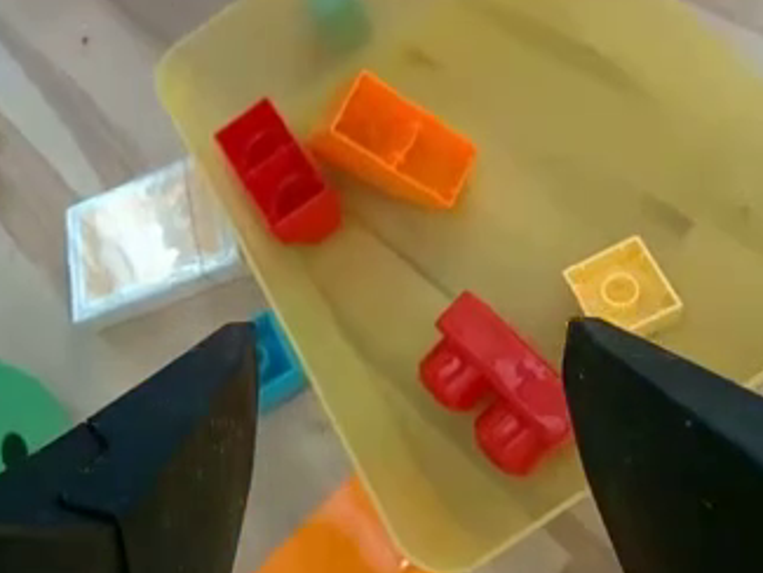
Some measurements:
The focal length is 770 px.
### Please tell me how long the red block at [482, 365] is. Use centimetres.
6.1 cm.

### What length does the orange block at [388, 142] have? Use centimetres.
6.2 cm.

### I'm curious how wide the orange block at [388, 142] is. Use centimetres.
3.9 cm.

### Of the red block at [482, 365] and the orange block at [388, 142], which one is farther from the camera?
The orange block.

